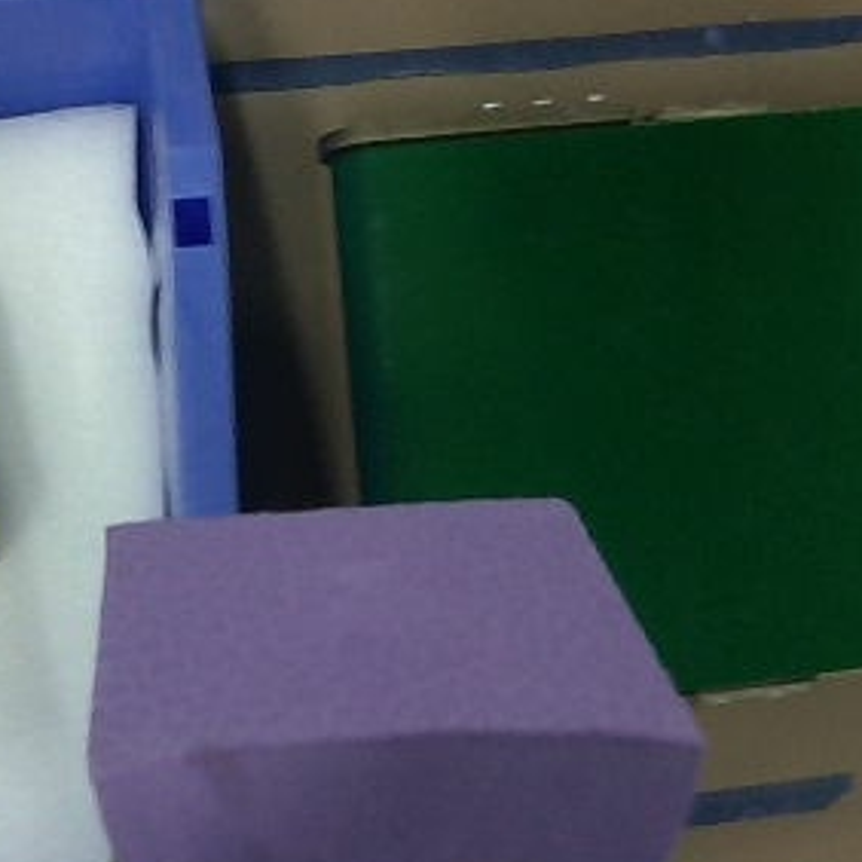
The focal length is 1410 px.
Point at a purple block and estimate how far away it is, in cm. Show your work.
Position in the image: (398, 747)
Endpoints: (108, 826), (680, 826)
Span in the image = 680 - 108 = 572 px
Physical span ≈ 5.3 cm
Distance = focal length * physical span / span in the image = 1410 * 5.3 / 572 = 13.1 cm
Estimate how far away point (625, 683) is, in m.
0.14
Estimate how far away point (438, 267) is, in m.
0.36
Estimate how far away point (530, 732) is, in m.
0.13
